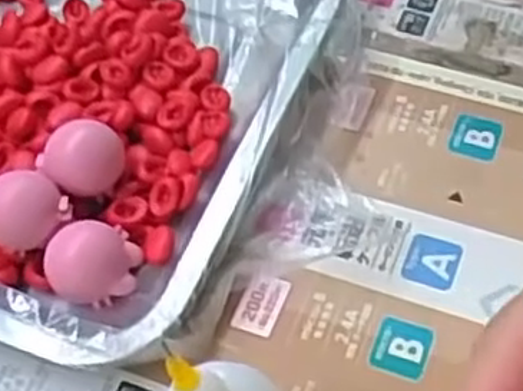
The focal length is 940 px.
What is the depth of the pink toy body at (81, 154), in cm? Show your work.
Edge pixels: (37, 160), (125, 160)
Physical size ≈ 3.4 cm
Size in the image = 125 - 37 = 88 px
Depth = focal length · physical size / size in the image = 940 · 3.4 / 88 = 36.3 cm
